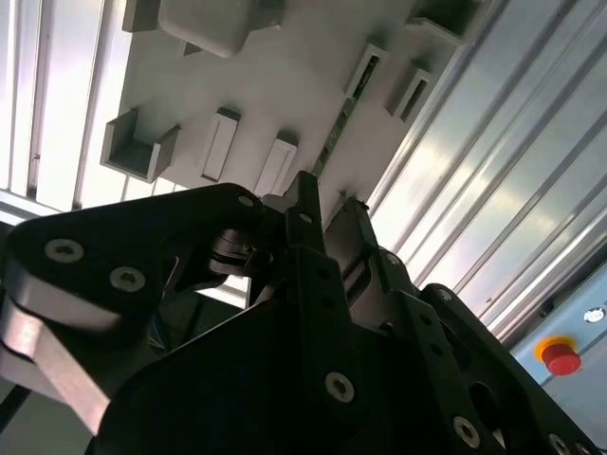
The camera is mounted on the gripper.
How far does the camera sit from the point at column 336, row 325 (cm)? 7.9
Checking: how far is the point at column 541, row 298 from my camera right now (cm)? 36.5
I'd like to know which is nearer the camera: the point at column 403, row 150 or the point at column 493, row 375. point at column 493, row 375
Which is further off, the point at column 373, row 413 or the point at column 574, row 267? point at column 574, row 267
